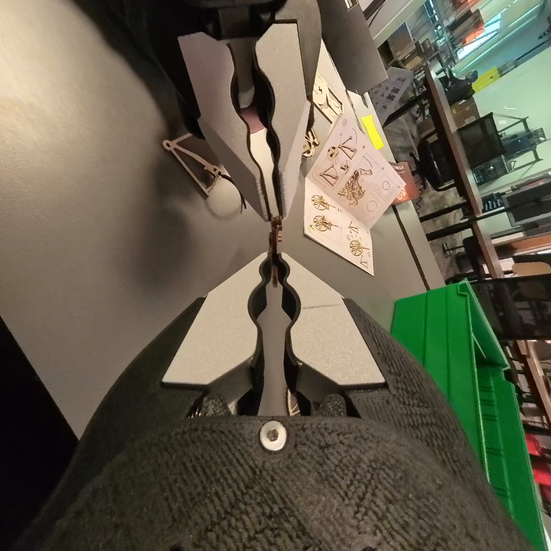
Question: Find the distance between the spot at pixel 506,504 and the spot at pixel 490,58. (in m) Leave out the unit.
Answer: 7.325

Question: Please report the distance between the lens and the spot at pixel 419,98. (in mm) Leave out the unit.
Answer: 2048

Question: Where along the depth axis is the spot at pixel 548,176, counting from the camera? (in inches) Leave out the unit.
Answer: 175.4

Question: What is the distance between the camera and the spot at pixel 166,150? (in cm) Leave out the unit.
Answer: 18.0

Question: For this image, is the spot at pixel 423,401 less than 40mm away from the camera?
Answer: No.

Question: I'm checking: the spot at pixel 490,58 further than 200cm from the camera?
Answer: Yes.

